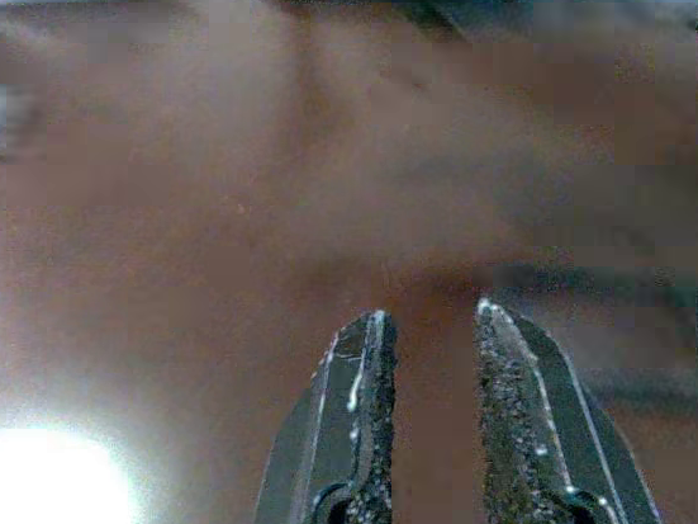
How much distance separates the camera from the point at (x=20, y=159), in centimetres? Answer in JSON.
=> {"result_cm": 28.7}
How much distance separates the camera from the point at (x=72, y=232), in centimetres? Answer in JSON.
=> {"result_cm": 25.4}
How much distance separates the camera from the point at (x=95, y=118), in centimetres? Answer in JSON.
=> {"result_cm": 30.9}
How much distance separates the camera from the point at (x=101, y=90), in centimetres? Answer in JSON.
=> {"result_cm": 32.8}
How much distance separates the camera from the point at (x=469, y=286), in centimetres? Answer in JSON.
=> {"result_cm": 23.1}
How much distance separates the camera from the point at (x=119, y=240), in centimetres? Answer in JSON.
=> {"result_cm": 25.1}
